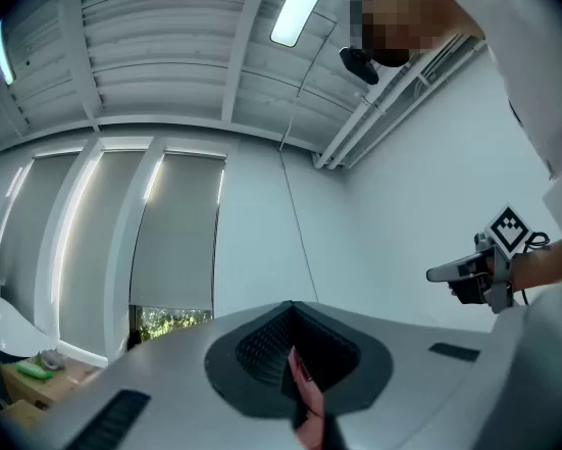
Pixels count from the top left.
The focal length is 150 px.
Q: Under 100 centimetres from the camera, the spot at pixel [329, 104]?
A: nope
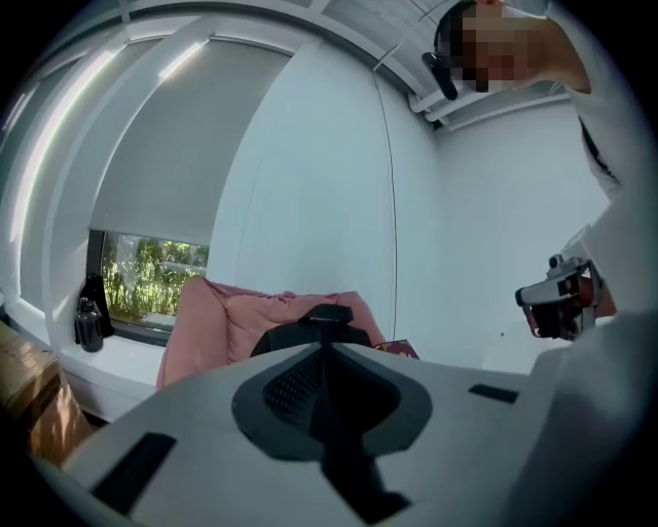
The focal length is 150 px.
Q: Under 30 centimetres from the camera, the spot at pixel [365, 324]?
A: nope
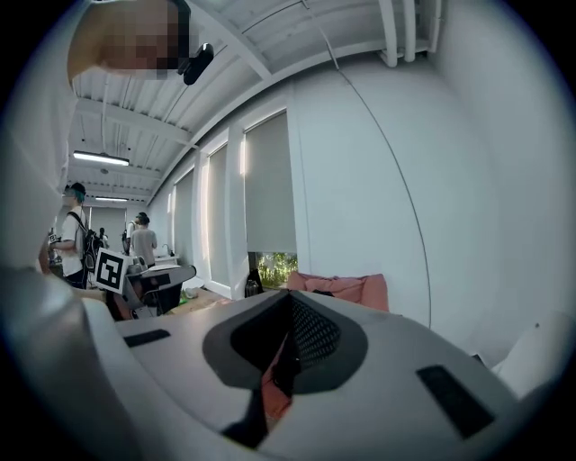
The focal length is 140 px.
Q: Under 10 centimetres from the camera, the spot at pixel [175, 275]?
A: nope
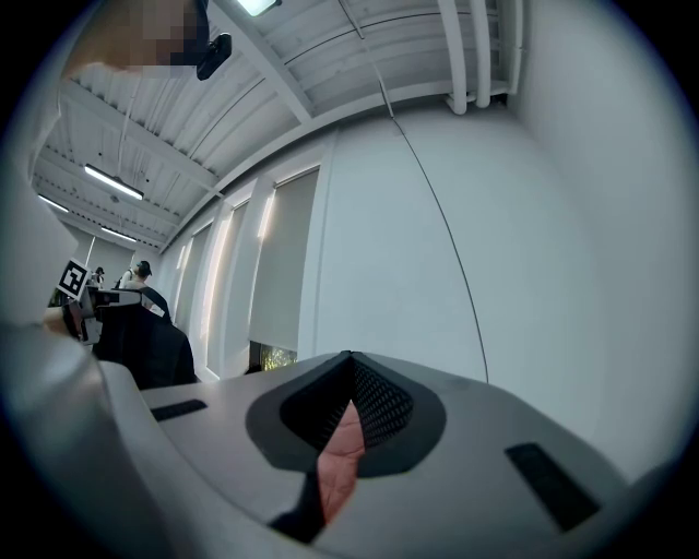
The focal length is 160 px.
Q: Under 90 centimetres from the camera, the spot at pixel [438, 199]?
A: yep
